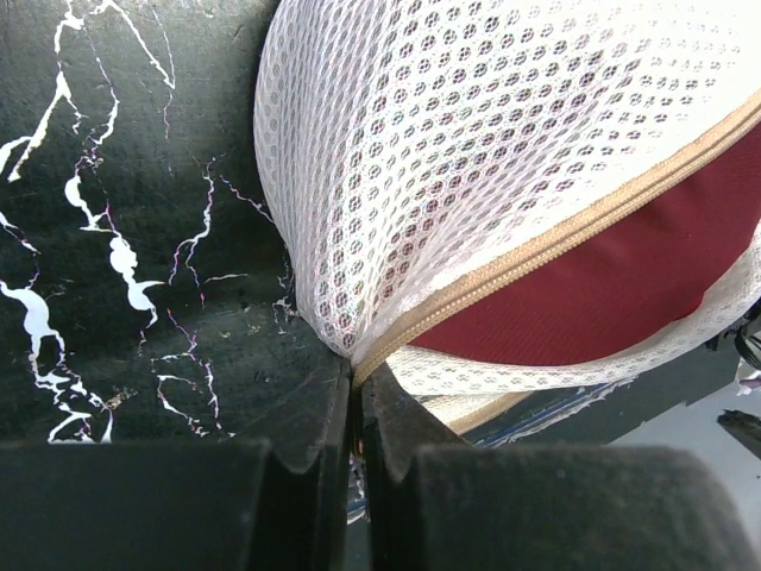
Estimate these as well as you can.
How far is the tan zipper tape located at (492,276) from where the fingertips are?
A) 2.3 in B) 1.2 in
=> A) 2.3 in
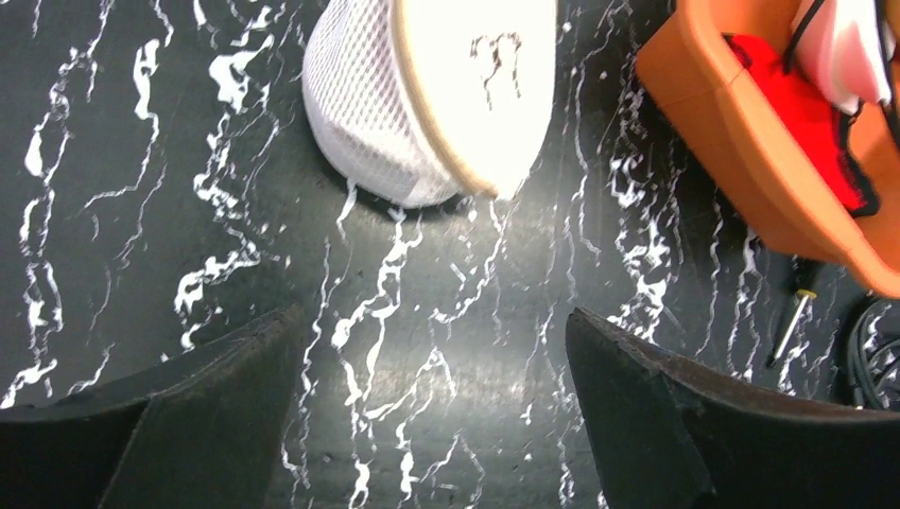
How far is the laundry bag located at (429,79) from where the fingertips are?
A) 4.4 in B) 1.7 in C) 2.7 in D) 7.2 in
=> A) 4.4 in
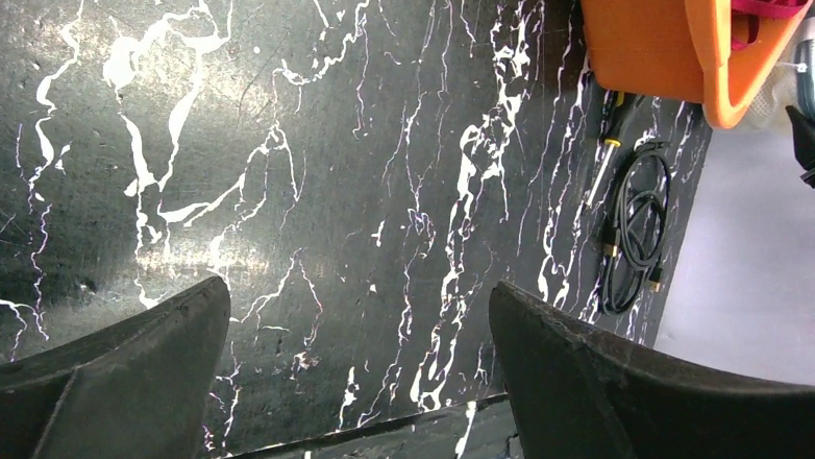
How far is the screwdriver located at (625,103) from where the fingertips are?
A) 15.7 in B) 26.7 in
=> A) 15.7 in
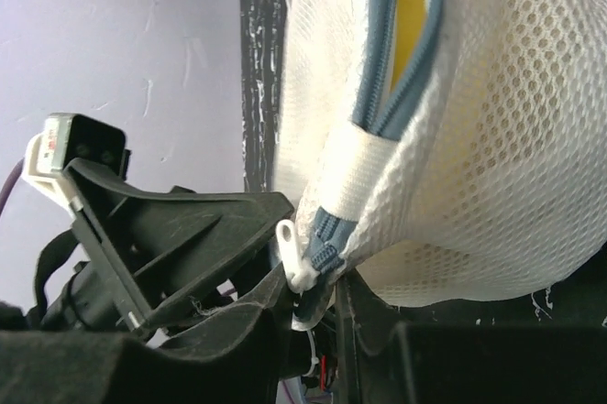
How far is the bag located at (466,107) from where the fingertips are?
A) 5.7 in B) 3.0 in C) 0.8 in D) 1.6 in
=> B) 3.0 in
